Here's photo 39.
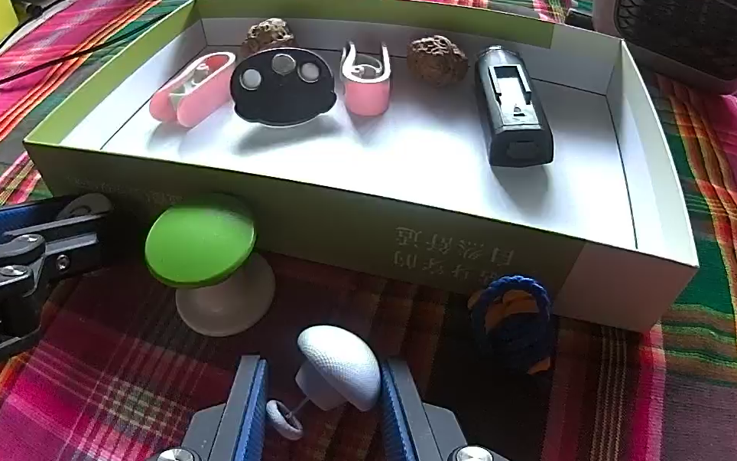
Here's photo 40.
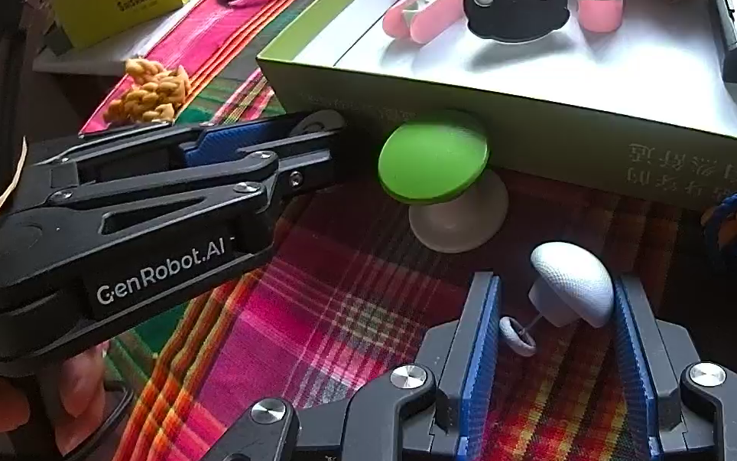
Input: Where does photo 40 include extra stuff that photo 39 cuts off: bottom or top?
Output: Bottom.
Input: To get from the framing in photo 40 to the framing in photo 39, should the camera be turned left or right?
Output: Right.
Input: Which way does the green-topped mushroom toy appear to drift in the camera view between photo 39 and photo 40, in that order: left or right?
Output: Right.
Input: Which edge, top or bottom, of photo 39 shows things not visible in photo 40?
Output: Top.
